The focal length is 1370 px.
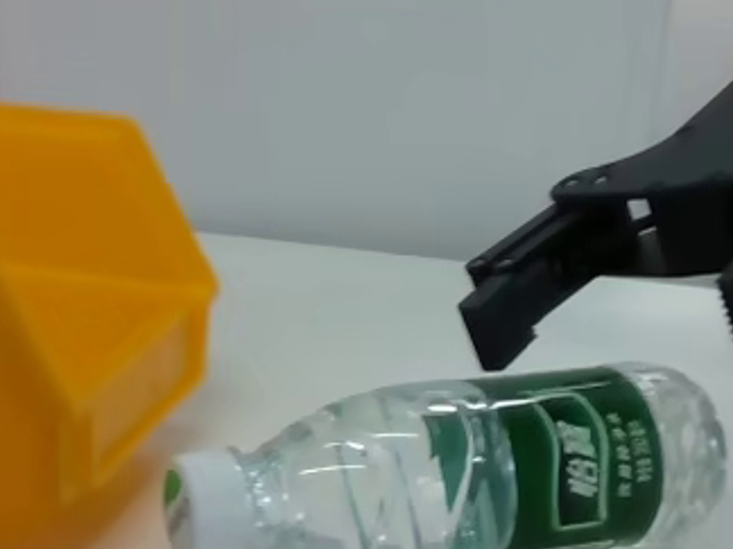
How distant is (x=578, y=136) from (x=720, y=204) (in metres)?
0.45

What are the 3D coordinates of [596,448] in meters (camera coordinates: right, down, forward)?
(0.070, 0.053, 0.423)

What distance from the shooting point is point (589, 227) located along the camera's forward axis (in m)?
0.39

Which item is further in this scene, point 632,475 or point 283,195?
point 283,195

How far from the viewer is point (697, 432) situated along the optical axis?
44.6 centimetres

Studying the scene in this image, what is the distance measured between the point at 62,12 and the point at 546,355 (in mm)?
373

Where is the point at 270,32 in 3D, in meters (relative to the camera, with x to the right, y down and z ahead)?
(-0.057, -0.142, 0.819)

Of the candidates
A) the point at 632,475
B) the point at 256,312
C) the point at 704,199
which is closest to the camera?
the point at 704,199

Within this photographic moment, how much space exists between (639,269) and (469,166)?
1.441 ft

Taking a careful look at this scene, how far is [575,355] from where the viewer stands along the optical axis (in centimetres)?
65.8

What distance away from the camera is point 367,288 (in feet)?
2.44

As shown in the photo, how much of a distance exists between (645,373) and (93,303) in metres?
0.20

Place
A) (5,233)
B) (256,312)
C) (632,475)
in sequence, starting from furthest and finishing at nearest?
1. (256,312)
2. (5,233)
3. (632,475)

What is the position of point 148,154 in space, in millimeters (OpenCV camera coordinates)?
(-80, -44, 505)

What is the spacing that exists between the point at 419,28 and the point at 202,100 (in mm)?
136

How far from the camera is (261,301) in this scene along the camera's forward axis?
0.71 meters

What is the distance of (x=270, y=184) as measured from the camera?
2.765 ft

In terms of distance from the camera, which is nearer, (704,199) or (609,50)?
(704,199)

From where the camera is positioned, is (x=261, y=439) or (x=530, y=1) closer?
(x=261, y=439)

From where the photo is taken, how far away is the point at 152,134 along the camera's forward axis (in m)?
0.84

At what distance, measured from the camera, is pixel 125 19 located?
32.52 inches

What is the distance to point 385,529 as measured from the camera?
404 millimetres

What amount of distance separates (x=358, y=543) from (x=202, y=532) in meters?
0.05
